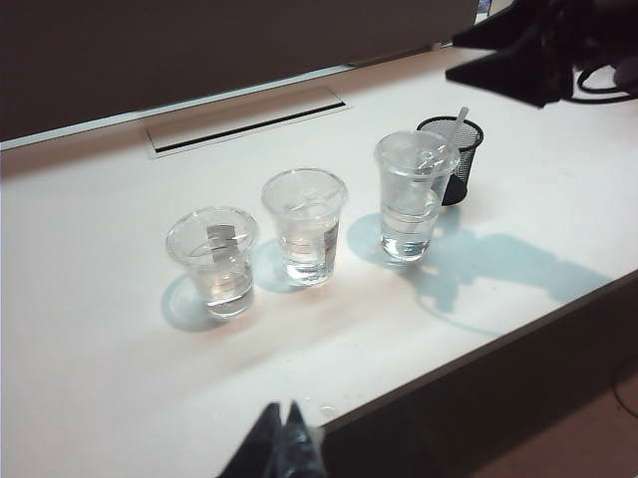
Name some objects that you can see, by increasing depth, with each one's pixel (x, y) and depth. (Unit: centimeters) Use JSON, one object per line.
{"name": "clear stirring stick", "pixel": [206, 248], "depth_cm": 47.3}
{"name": "clear plastic cup", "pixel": [213, 245], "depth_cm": 47.8}
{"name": "clear plastic cup", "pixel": [305, 205], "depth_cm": 49.2}
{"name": "clear plastic cup", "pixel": [416, 167], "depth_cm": 50.1}
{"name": "black mesh pen holder", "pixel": [469, 136], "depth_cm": 64.6}

